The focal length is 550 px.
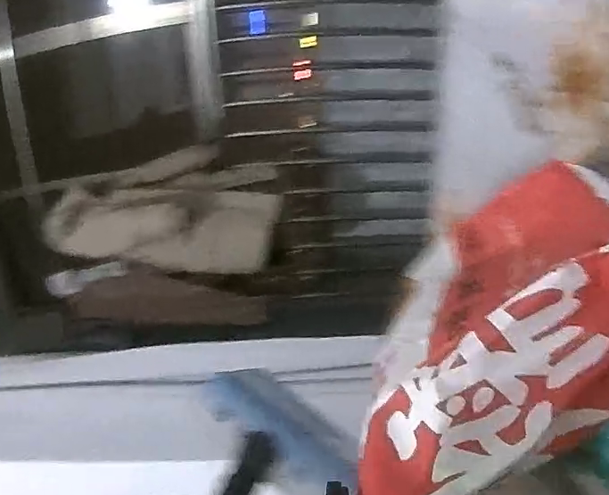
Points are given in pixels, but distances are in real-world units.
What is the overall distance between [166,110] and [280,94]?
0.557 metres

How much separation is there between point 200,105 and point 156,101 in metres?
0.235

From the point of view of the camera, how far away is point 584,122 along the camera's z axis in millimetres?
180

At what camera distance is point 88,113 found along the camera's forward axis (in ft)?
8.289

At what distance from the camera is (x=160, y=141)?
102.93 inches

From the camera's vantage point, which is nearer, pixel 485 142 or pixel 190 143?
pixel 485 142

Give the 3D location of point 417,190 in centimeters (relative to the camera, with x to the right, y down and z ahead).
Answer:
(54.6, -28.9, 265.1)

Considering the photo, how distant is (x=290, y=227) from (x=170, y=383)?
124.9 cm

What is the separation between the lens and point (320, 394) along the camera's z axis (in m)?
1.612

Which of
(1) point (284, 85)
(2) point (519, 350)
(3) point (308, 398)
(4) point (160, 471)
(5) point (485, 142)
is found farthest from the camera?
(1) point (284, 85)

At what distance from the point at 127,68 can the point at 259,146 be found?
29.61 inches

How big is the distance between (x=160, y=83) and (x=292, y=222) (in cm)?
94.4

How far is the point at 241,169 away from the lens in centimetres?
238.9

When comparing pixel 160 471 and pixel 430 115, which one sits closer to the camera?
pixel 160 471

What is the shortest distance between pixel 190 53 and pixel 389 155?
1045 millimetres

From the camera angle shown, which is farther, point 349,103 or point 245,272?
point 349,103

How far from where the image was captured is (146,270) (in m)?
2.201

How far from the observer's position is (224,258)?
6.795 ft

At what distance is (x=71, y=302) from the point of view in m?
2.283

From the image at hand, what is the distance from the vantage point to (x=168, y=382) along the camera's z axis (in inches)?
64.43

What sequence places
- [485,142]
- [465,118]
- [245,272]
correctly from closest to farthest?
[485,142] < [465,118] < [245,272]

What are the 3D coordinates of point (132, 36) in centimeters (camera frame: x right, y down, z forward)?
(-80.2, -101.5, 235.5)

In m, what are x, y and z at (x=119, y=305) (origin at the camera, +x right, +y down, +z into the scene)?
(-0.782, 0.219, 2.214)
